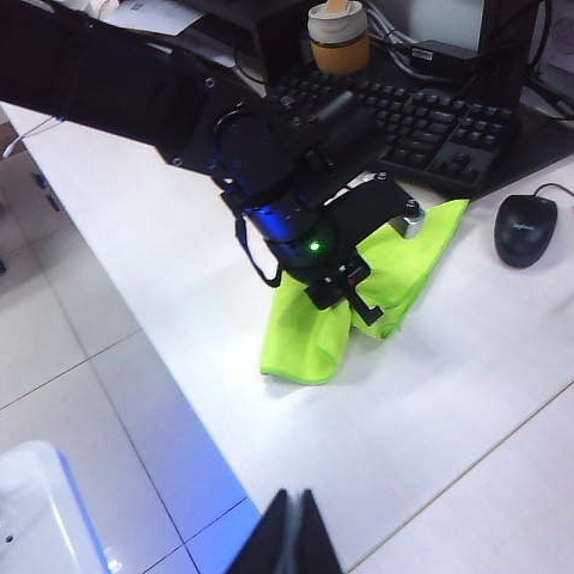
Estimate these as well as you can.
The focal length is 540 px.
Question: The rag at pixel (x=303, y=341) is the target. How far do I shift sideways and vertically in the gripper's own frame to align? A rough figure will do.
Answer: left by 0.04 metres, down by 0.23 metres

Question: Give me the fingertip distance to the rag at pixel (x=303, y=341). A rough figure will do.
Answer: 0.42 metres

